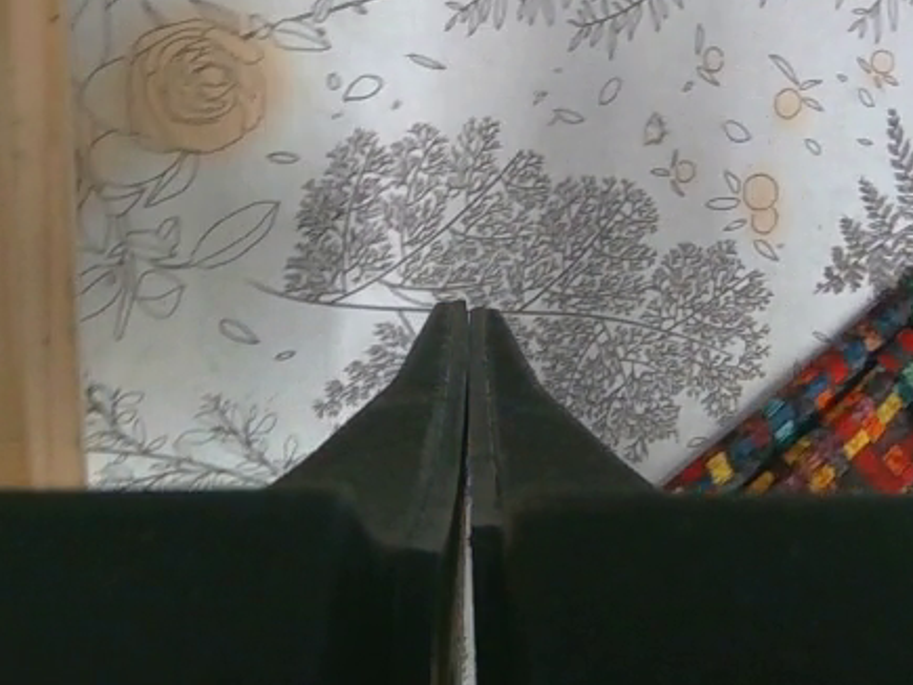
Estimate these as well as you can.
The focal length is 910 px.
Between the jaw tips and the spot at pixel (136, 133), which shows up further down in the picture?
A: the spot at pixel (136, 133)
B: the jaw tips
B: the jaw tips
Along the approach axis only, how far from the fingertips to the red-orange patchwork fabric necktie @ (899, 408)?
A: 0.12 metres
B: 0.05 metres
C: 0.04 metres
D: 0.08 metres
C: 0.04 metres
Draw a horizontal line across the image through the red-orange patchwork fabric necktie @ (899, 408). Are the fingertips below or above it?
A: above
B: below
A: above
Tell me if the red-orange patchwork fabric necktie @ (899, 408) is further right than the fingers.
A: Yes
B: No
A: Yes
